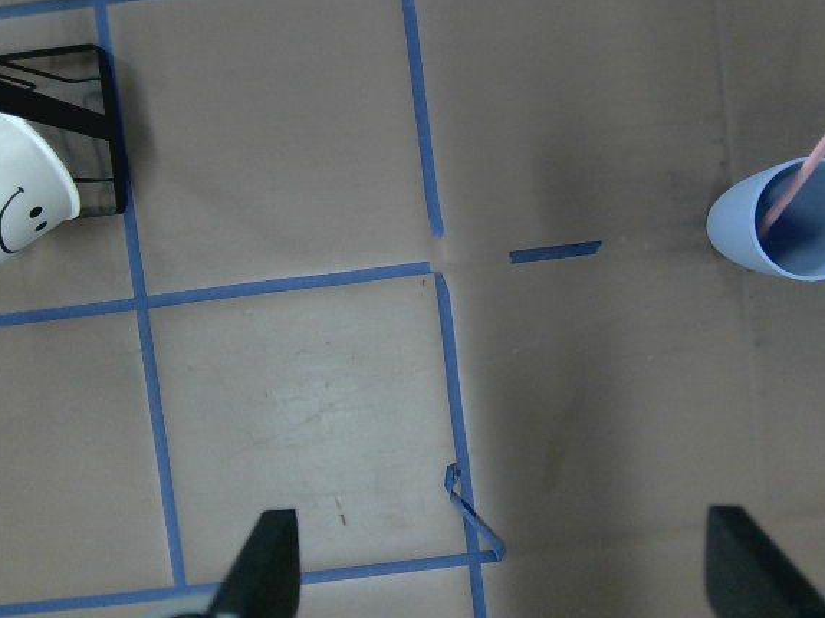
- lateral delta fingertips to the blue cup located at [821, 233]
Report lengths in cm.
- Right: 24.3 centimetres.
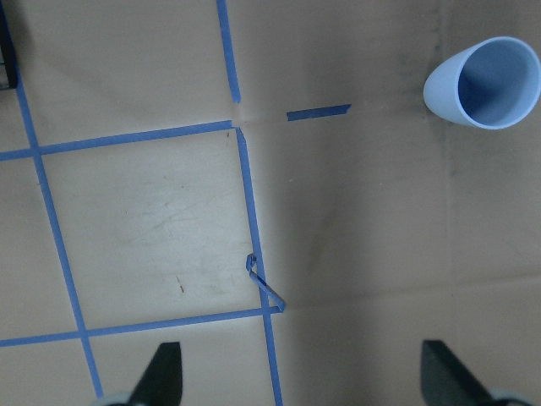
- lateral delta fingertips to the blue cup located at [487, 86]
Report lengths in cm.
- Right: 21.3 centimetres.
